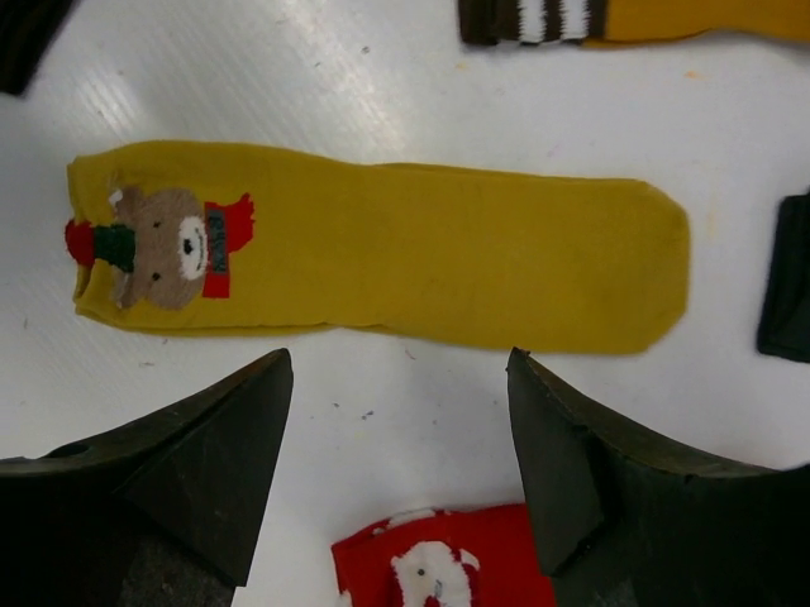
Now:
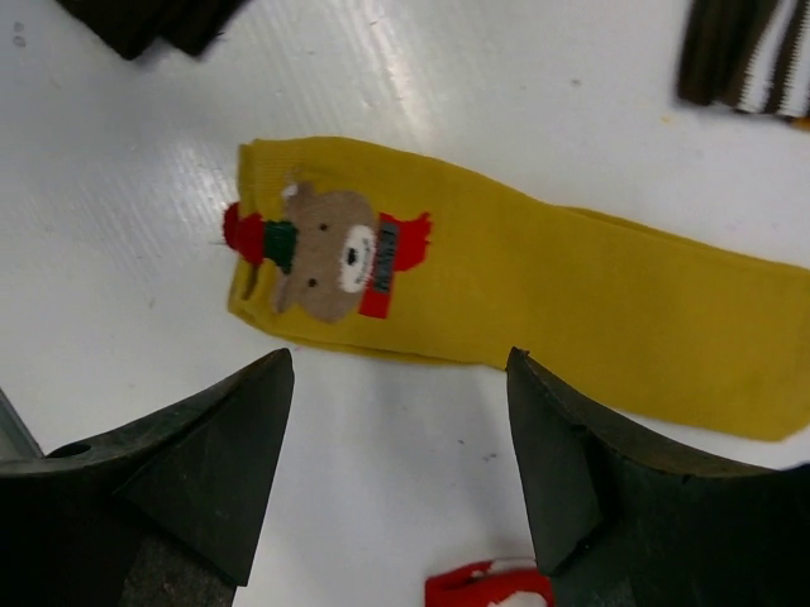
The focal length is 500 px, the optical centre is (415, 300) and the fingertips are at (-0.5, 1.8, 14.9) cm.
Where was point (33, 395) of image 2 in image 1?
out of view
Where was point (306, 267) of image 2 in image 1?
[148, 263]
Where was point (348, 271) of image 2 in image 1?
[187, 260]
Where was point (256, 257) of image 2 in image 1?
[88, 259]
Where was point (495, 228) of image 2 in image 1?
[312, 195]
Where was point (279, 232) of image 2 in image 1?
[111, 234]
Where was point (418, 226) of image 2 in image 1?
[241, 208]
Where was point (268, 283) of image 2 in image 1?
[103, 281]
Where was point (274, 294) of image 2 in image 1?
[113, 290]
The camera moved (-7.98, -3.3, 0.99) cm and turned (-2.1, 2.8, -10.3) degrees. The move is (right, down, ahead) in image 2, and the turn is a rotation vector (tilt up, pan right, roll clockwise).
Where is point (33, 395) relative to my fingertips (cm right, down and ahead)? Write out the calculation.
Same point in image 1: out of view, so can't triangulate
Depth ~ 21.6 cm
Right of the camera ~ -16.8 cm
Down from the camera ~ 4.1 cm
Offset = (right, down, depth) - fingertips = (-16.8, 4.1, 21.6) - (-0.5, 1.8, 14.9) = (-16.3, 2.3, 6.7) cm
If I closed now, would that point be between the fingertips? no
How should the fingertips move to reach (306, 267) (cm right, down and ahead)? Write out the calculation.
Same point in image 1: (148, 263)
Lens distortion: small
Corrected for the turn = (148, 263) rotated by (2.1, -2.8, 10.3) degrees = (127, 192)
Parallax in x = 127 - 306 = -179 px
Pixels from centre = 127 - 415 = -288 px
Depth = (focal length * move right - pixels from centre * move ahead) / parallax = (500 * (-7.98) - (-288) * 0.99) / (-179) = (-3990 - (-285.12)) / (-179) = -3704.88 / (-179) = 20.7 cm
Right of the camera = (x - centre x) * depth / focal length = (306 - 415) * 20.7 / 500 = -4.5 cm
Down from the camera = (y - centre y) * depth / focal length = (267 - 300) * 20.7 / 500 = -1.4 cm
Offset = (right, down, depth) - fingertips = (-4.5, -1.4, 20.7) - (-0.5, 1.8, 14.9) = (-4.0, -3.2, 5.8) cm
If I closed now, would that point be between the fingertips? no
